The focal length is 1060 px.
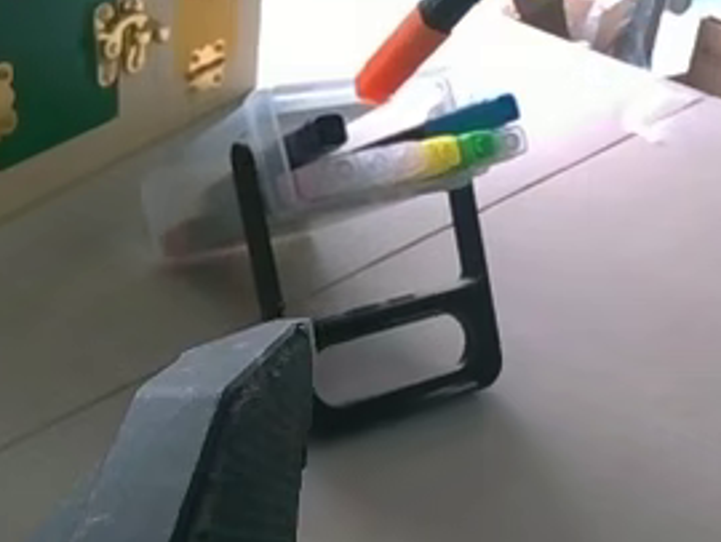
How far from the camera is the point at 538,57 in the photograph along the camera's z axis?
65.1 centimetres

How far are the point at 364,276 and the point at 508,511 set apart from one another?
5.19 inches

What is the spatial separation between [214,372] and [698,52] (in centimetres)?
146.7

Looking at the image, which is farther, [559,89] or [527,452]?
[559,89]

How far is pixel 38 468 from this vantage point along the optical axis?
302 millimetres

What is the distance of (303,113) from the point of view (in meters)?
0.303

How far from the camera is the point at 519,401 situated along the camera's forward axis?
0.351 m

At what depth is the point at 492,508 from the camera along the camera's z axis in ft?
1.000

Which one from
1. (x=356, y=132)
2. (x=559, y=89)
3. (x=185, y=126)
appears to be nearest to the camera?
(x=356, y=132)

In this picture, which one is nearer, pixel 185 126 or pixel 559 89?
pixel 185 126

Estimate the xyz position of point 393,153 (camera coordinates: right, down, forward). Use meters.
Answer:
(0.010, -0.033, 0.298)

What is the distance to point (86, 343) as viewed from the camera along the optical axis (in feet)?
1.166

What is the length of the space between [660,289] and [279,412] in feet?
1.190

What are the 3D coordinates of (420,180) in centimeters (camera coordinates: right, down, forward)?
(1.8, -2.6, 30.6)

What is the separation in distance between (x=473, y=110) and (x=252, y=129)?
0.063 meters

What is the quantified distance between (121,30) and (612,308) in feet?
0.730

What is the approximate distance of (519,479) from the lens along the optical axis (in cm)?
31.7

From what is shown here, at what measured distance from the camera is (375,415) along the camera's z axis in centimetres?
33.3

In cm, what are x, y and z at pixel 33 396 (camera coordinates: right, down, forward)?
(-9.8, 3.8, 32.9)

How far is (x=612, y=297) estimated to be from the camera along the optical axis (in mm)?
416

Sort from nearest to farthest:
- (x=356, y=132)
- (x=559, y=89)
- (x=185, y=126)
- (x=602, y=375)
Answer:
(x=356, y=132), (x=602, y=375), (x=185, y=126), (x=559, y=89)

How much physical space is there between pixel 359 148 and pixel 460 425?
0.325 feet

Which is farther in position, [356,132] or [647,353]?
[647,353]
